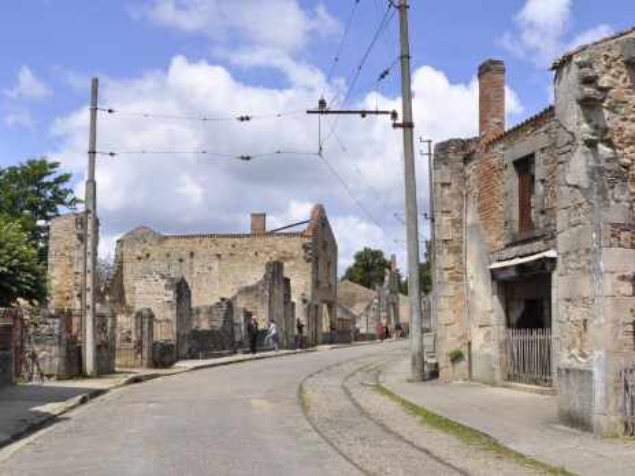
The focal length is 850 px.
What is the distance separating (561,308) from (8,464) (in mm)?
7661

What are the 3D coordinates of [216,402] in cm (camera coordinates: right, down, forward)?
(-184, 302, 1551)

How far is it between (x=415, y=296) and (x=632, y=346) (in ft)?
31.0

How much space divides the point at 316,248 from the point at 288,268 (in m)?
2.70

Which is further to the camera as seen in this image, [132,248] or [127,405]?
[132,248]

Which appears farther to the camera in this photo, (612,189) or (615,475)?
(612,189)

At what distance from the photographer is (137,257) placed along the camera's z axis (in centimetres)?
5349

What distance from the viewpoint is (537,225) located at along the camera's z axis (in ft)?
53.9

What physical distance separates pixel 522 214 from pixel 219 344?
19495 mm

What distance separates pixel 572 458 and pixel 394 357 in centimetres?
2241

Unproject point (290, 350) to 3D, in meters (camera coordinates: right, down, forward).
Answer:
(-1.26, 5.33, 39.98)

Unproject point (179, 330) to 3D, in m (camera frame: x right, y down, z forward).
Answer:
(-4.86, 3.26, 29.97)

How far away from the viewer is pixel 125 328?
90.7 ft

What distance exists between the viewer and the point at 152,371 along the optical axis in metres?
24.8

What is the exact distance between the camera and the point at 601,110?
11.8 m

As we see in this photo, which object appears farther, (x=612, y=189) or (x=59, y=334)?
(x=59, y=334)

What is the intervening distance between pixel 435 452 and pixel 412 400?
5.60 meters

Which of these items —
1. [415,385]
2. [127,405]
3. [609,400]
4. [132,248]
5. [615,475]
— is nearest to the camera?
[615,475]

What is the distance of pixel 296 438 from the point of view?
11027 millimetres

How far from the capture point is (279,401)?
620 inches

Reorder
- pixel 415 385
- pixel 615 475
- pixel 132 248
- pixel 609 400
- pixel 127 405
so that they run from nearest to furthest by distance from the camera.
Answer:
pixel 615 475 < pixel 609 400 < pixel 127 405 < pixel 415 385 < pixel 132 248

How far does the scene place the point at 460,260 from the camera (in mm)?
19968

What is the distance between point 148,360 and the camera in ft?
86.2
